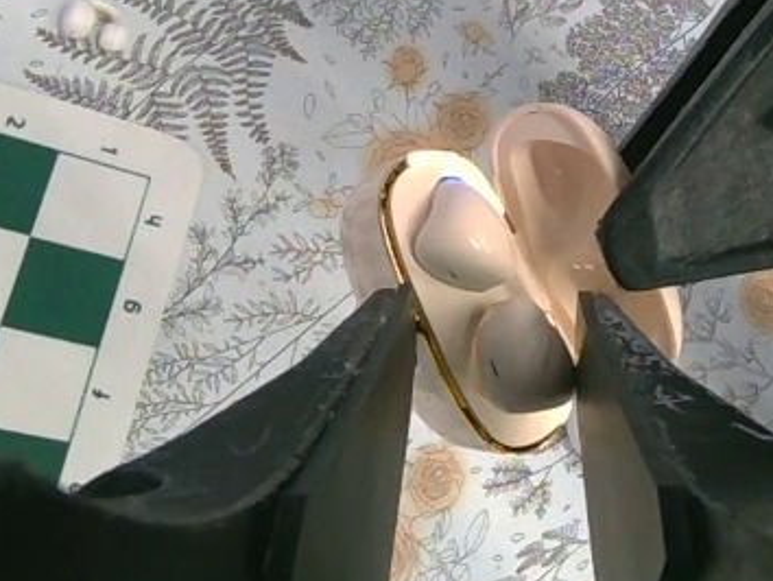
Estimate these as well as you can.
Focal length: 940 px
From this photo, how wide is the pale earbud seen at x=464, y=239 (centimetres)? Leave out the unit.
1.5
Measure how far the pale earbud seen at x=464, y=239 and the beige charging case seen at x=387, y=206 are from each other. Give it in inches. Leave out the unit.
0.5
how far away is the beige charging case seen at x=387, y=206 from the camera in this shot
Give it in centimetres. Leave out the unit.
14.8
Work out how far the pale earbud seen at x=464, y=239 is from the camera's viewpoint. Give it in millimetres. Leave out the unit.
145
